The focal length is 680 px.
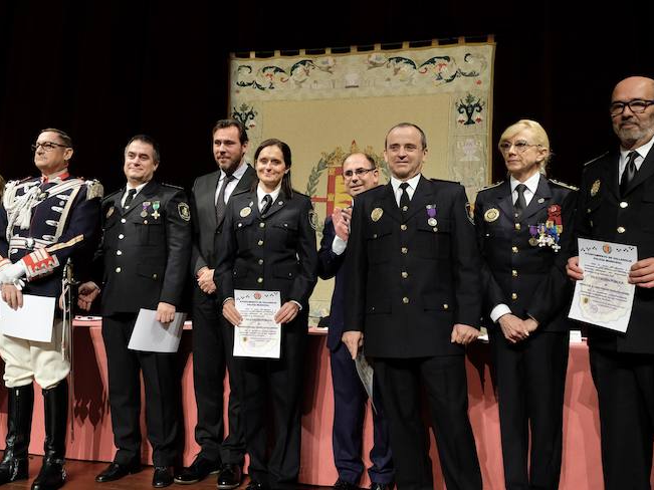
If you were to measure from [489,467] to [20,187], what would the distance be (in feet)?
8.38

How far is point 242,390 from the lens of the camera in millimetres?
3091

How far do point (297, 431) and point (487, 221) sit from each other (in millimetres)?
1249

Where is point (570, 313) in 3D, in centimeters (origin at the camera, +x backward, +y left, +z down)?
(-242, -85, 24)

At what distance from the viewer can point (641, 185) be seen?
2352 mm

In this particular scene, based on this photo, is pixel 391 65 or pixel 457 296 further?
pixel 391 65

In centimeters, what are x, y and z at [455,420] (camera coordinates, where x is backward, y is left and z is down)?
(-258, -48, 66)

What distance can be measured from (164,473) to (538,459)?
5.56 ft

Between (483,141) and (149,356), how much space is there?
10.3 ft

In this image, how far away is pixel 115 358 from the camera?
329cm

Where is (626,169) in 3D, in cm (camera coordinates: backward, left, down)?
(-243, -105, -27)

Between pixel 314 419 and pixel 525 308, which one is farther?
pixel 314 419

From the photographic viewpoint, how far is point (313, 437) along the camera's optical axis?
3339 millimetres

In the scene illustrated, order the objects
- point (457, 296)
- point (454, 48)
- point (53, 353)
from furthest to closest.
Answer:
point (454, 48), point (53, 353), point (457, 296)

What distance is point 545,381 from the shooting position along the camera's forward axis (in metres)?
2.66

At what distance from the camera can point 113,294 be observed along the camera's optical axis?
10.6ft

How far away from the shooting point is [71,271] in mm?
3135

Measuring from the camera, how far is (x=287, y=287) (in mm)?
3018

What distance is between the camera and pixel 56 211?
3108 millimetres

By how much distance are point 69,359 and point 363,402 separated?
55.1 inches

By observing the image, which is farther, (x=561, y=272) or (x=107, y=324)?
(x=107, y=324)

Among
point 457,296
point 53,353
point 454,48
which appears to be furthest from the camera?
point 454,48

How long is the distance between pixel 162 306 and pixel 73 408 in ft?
3.14
